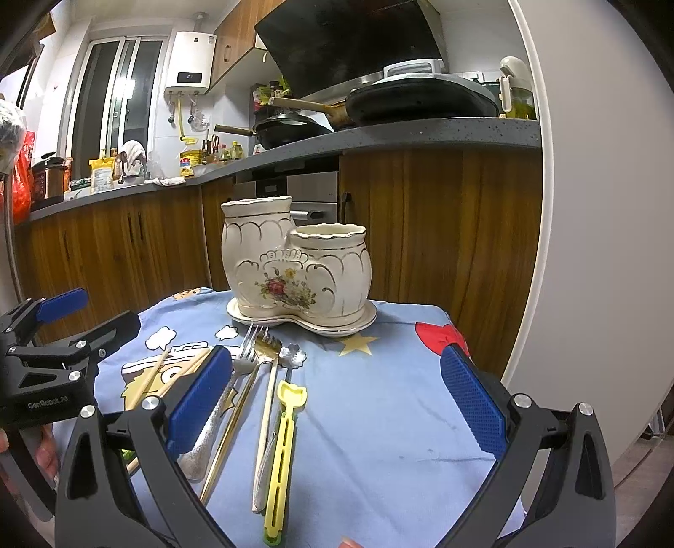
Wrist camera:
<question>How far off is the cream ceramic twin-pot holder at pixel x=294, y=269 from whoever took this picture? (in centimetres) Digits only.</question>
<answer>26</answer>
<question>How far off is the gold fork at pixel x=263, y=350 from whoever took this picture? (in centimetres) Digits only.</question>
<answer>24</answer>
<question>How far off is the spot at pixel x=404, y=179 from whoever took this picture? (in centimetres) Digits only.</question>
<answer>45</answer>
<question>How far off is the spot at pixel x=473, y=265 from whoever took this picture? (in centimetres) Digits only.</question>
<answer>39</answer>
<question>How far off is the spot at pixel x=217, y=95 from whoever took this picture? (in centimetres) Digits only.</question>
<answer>146</answer>
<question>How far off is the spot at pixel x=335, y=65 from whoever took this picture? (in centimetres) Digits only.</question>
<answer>94</answer>
